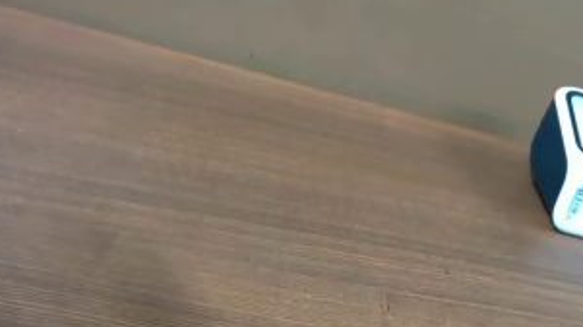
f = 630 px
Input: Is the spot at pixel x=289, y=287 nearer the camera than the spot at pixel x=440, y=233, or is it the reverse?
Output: The spot at pixel x=289, y=287
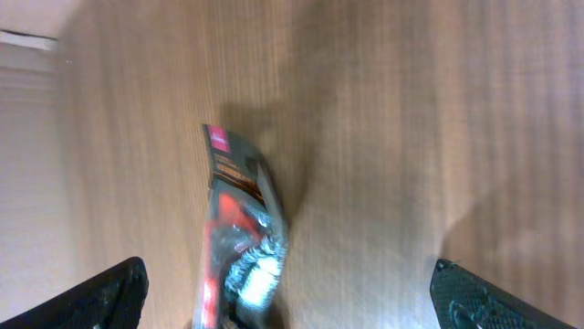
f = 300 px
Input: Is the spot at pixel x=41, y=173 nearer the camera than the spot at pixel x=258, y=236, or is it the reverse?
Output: The spot at pixel x=258, y=236
